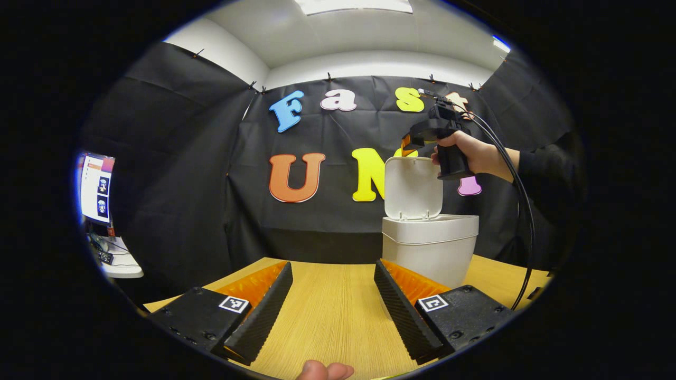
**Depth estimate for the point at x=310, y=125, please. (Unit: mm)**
893 mm.

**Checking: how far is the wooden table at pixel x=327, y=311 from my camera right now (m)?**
Roughly 0.332 m.

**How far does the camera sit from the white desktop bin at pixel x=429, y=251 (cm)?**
The depth is 25.5 cm.

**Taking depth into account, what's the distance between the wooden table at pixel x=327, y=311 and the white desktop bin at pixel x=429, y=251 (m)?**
roughly 0.306 m

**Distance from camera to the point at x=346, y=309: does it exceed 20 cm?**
Yes

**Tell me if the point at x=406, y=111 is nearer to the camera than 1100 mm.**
Yes

